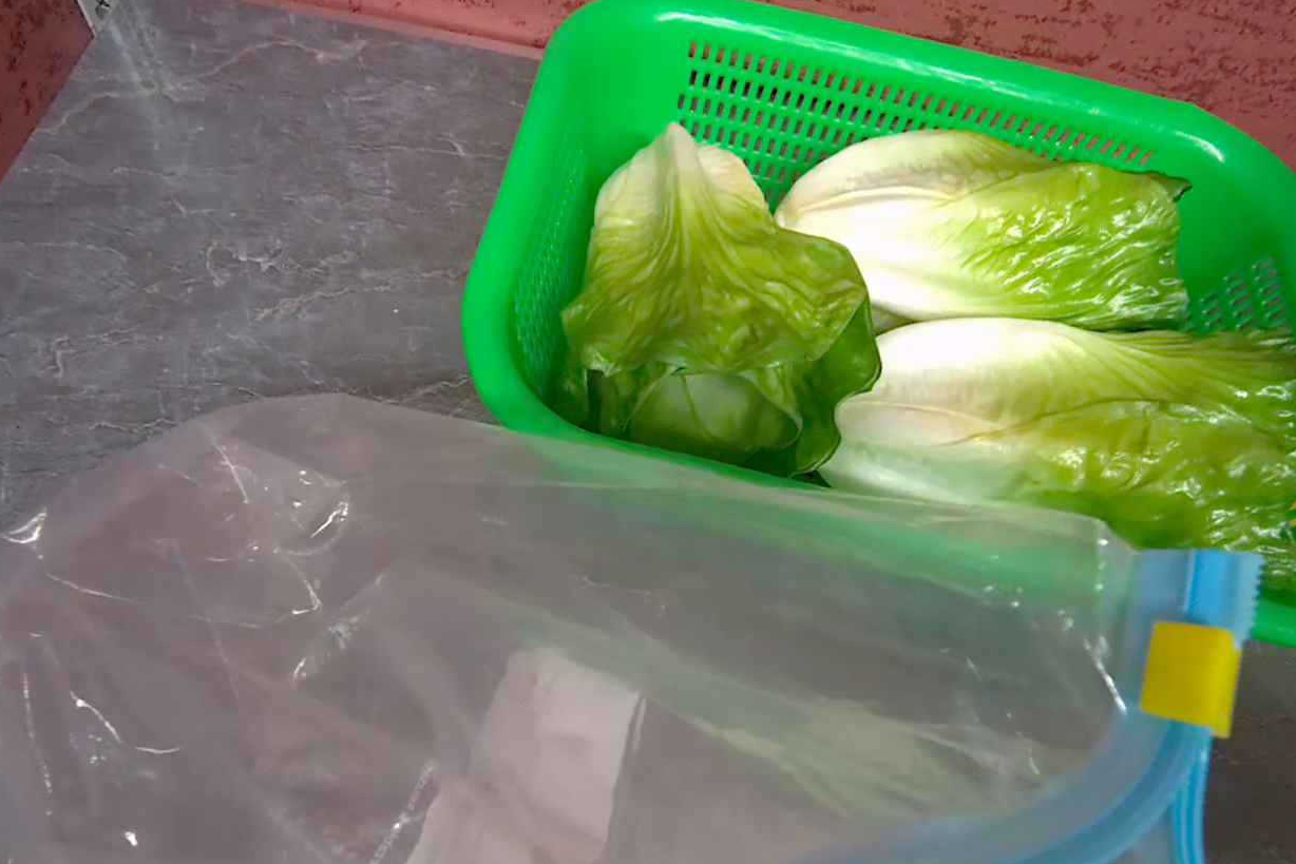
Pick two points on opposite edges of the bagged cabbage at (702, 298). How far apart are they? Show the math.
Physical size ≈ 12.6 cm
Edge pixels: (586, 263), (876, 351)
Size in pixels = √((876 − 586)² + (351 − 263)²) = 303 px
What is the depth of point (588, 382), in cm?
29.3
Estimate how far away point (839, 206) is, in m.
0.329
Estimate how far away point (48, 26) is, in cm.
47.7
